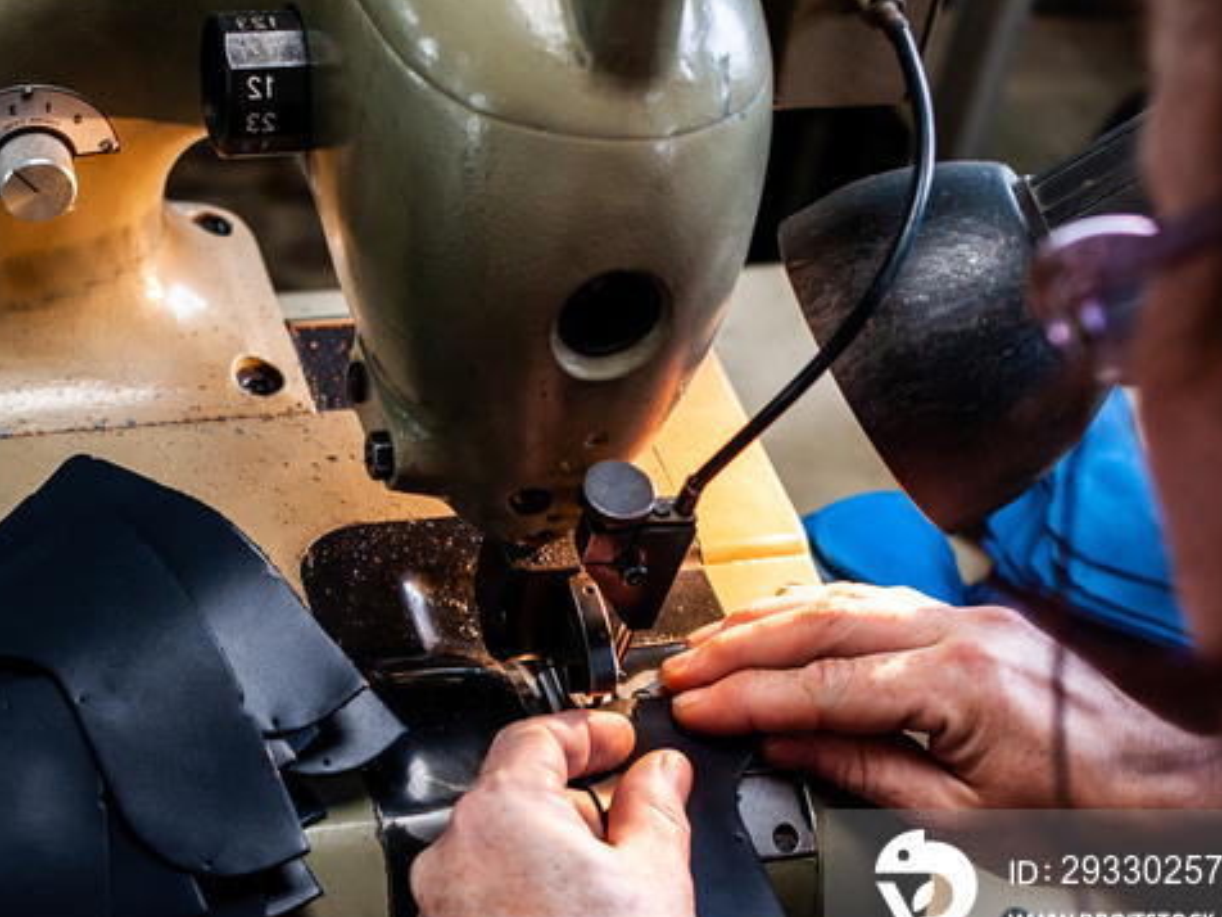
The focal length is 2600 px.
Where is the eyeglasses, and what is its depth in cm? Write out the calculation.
Location: (1107, 281)
Edge pixels: (1048, 340), (1213, 209)
Size in pixels = sqrt((1213 - 1048)^2 + (340 - 209)^2) = 211 px
Physical size ≈ 5.1 cm
Distance = focal length * physical size / size in pixels = 2600 * 5.1 / 211 = 62.8 cm
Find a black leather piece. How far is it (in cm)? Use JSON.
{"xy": [727, 892], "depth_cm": 76.4}
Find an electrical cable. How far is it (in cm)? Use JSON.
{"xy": [892, 263], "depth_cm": 72.2}
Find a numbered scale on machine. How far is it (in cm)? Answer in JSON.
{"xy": [32, 147], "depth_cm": 81.9}
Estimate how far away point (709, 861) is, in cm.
76.9
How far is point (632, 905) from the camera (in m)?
0.72
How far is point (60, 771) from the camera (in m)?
0.74
